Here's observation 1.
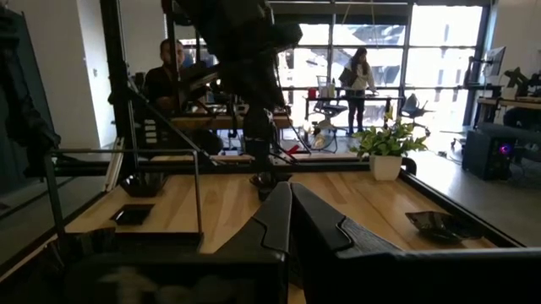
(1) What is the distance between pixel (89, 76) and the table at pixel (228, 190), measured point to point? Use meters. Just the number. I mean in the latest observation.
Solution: 3.55
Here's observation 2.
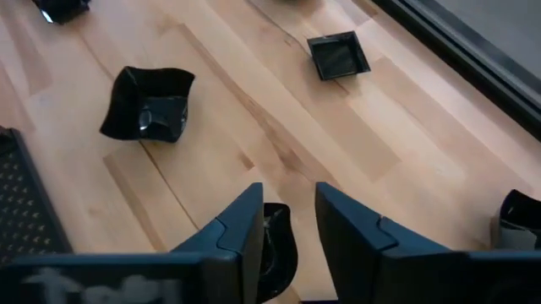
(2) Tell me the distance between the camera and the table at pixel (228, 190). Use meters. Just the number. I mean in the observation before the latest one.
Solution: 0.65
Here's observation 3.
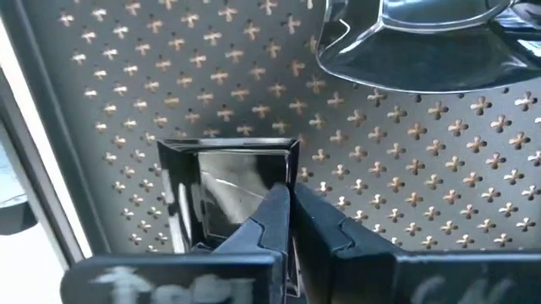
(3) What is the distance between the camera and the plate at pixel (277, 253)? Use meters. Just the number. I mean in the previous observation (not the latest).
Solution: 0.25
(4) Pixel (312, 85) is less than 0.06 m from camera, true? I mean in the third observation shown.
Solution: No.
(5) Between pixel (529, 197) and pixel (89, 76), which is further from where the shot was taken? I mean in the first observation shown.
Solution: pixel (89, 76)
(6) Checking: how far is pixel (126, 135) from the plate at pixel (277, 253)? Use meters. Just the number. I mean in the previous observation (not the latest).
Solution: 0.20
